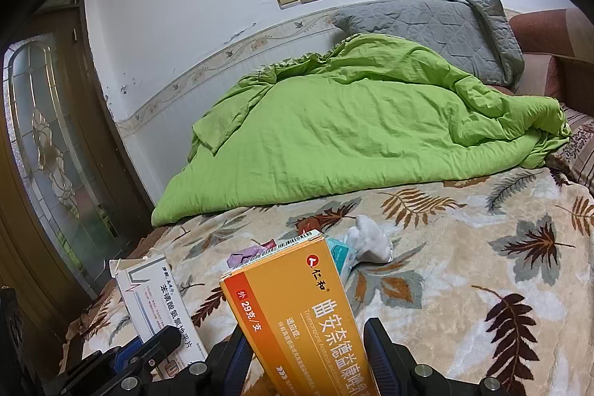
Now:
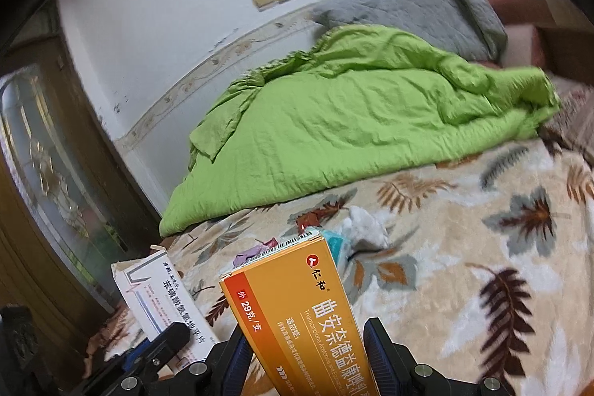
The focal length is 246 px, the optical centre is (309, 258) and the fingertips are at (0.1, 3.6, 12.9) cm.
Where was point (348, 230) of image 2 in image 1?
[354, 240]
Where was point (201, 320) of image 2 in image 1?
[187, 320]
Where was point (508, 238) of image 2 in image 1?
[514, 263]
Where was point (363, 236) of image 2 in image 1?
[370, 247]
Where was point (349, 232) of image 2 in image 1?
[355, 242]
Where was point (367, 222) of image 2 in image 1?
[374, 233]
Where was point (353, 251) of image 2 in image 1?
[357, 262]
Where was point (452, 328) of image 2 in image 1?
[458, 351]
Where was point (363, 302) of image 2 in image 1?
[364, 317]
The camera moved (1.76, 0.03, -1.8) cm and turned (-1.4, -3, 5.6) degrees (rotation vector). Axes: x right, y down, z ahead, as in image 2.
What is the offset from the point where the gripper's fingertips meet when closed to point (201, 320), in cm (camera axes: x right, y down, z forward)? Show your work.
Same point in image 1: (187, 320)
Lens distortion: too large to triangulate
Estimated depth: about 17.3 cm
Right of the camera: about -8.4 cm
Down from the camera: about 4.9 cm
Offset = (right, down, depth) - fingertips = (-8.4, 4.9, 17.3) - (0.1, 3.6, 12.9) = (-8.5, 1.3, 4.4) cm
Between the fingers? no
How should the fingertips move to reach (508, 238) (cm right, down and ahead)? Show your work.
Same point in image 1: (514, 263)
Lens distortion: too large to triangulate
Estimated depth: about 22.5 cm
Right of the camera: about 24.3 cm
Down from the camera: about -2.3 cm
Offset = (right, down, depth) - fingertips = (24.3, -2.3, 22.5) - (0.1, 3.6, 12.9) = (24.2, -5.9, 9.6) cm
Between the fingers? no
